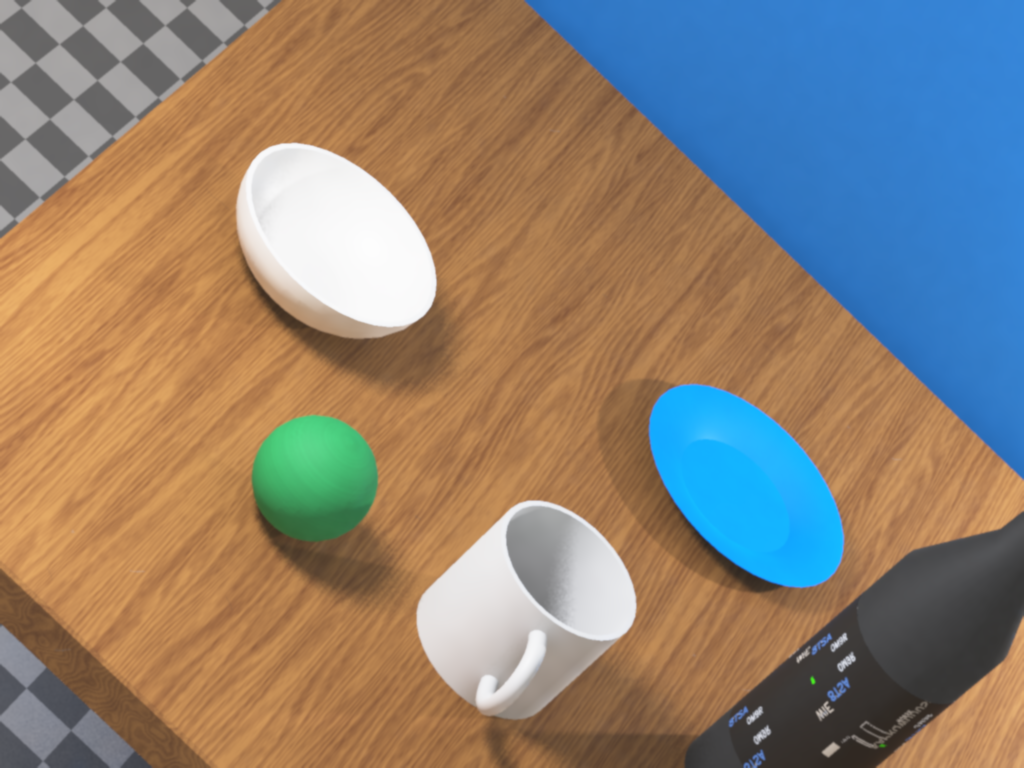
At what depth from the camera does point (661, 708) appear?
89.15 inches

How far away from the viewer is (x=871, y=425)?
2.581m

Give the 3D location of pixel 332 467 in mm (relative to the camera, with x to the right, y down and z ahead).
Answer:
(-93, 43, 2113)

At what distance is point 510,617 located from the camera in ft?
6.985

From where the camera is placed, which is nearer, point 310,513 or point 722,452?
point 310,513

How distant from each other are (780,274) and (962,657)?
0.544 meters

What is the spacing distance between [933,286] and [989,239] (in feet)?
0.175

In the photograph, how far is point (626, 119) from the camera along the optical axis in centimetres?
262.5

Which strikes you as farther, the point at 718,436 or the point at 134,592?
the point at 718,436

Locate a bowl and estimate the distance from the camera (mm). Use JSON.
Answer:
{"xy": [332, 244], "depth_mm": 2330}

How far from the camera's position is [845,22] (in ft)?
8.500

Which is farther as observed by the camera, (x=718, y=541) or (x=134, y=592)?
(x=718, y=541)

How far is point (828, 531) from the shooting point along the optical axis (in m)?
2.452

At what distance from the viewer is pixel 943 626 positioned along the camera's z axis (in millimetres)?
2124

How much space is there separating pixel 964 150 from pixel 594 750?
1.903ft

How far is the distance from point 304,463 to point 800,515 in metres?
0.445

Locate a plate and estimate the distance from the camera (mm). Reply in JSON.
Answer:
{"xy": [746, 485], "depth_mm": 2445}

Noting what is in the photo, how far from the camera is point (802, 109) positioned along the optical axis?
8.624 feet

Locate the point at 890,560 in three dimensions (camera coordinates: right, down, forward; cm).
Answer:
(23.3, 10.9, 249.9)
